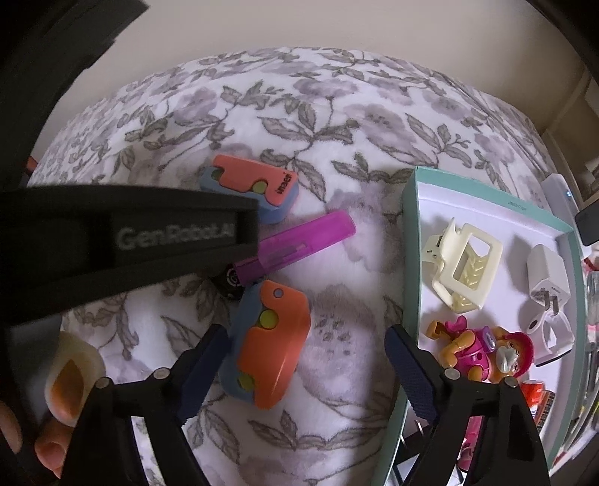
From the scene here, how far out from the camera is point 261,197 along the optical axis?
0.470 ft

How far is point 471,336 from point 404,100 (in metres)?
0.252

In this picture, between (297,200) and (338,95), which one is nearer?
(297,200)

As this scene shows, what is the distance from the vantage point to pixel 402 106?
0.639ft

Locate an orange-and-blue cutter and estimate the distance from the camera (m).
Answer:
[270,343], 0.115 m

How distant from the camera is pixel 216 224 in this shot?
0.062 metres

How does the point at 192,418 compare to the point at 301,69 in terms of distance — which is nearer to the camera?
the point at 192,418

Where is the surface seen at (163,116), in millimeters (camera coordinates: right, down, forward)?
(-180, -189, 211)

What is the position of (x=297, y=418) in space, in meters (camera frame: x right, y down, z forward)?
(-0.004, 0.097, 0.120)

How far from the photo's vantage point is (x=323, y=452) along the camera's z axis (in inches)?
4.39

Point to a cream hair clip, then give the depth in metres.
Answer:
(464, 269), 0.136 metres

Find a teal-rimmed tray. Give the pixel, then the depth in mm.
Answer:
(411, 224), 132 mm

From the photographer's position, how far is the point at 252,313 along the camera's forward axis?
0.392 feet

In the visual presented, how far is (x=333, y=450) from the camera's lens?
0.112 m

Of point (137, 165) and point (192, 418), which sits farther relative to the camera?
point (137, 165)

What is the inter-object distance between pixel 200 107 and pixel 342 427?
336 millimetres

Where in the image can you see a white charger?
(546, 276)

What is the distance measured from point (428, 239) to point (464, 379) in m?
0.107

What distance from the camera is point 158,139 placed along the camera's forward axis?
0.197 m

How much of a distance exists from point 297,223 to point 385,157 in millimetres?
98

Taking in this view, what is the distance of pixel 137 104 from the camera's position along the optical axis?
0.788 ft
